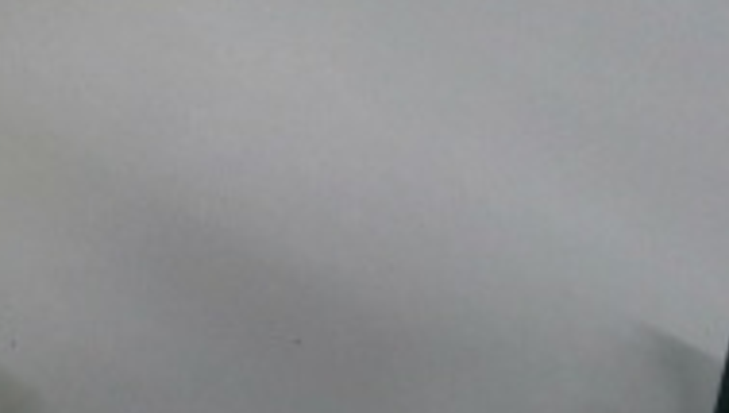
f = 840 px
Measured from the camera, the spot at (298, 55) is 13 centimeters away.
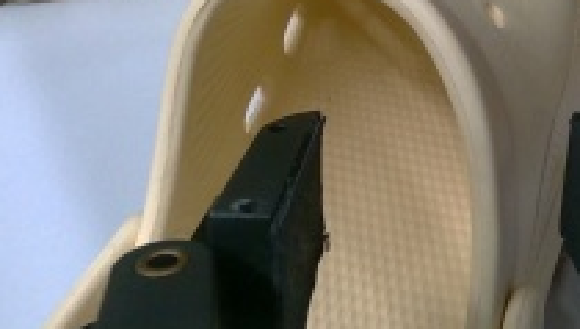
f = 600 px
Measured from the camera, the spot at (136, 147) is 24 centimeters away.
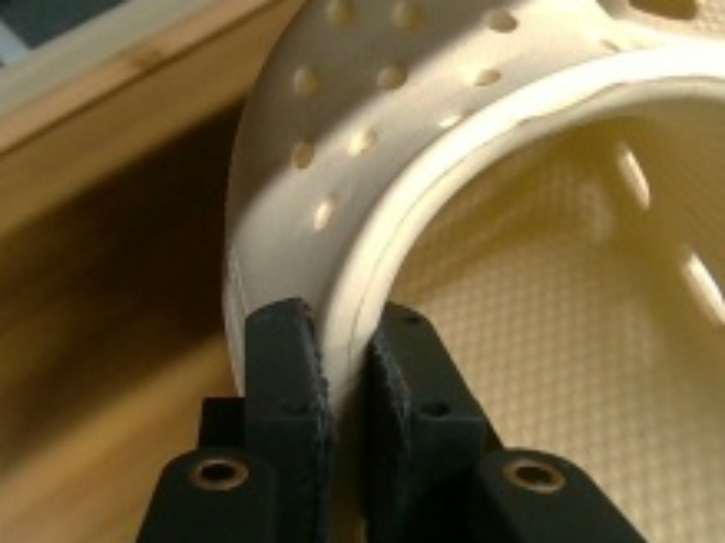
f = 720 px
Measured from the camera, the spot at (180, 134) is 28 centimeters away.
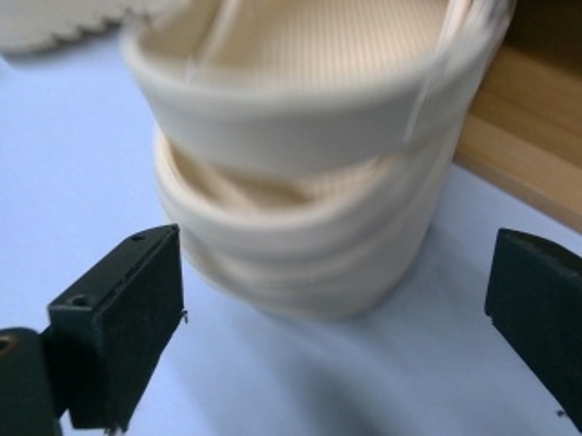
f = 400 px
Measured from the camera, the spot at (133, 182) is 18 centimeters away.
